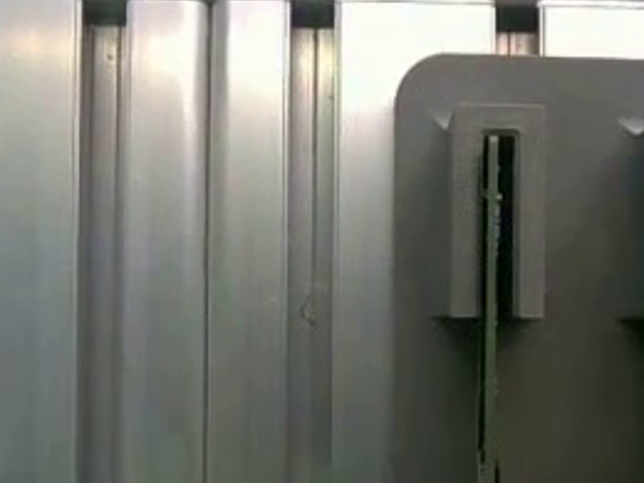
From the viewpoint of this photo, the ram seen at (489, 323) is 16 centimeters away.
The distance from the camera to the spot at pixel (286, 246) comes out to 19 centimeters.
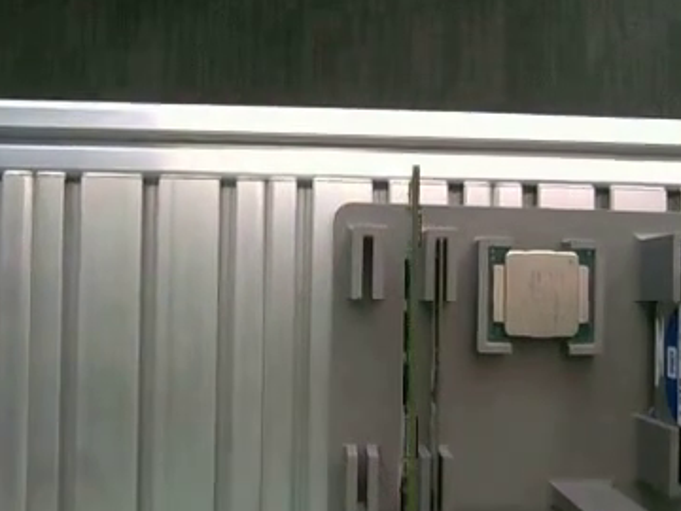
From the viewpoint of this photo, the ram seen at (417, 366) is 37 centimeters away.
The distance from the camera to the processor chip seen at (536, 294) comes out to 37 centimeters.
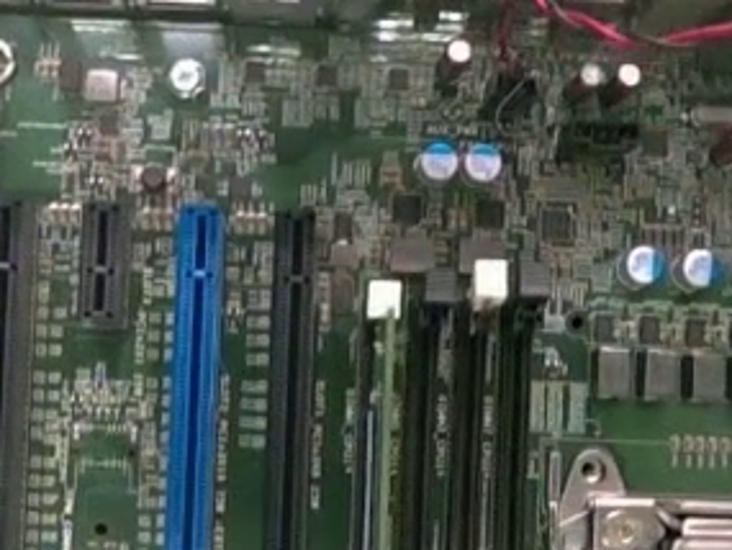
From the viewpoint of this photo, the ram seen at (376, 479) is 22 centimeters away.
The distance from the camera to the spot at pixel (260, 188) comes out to 23 centimeters.
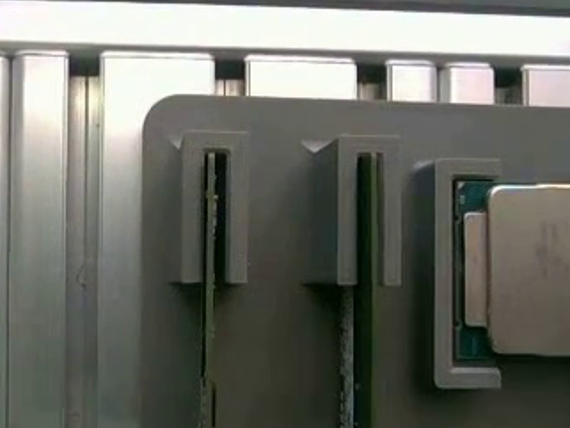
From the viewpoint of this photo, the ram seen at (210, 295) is 16 centimeters away.
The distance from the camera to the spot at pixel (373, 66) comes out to 21 centimeters.
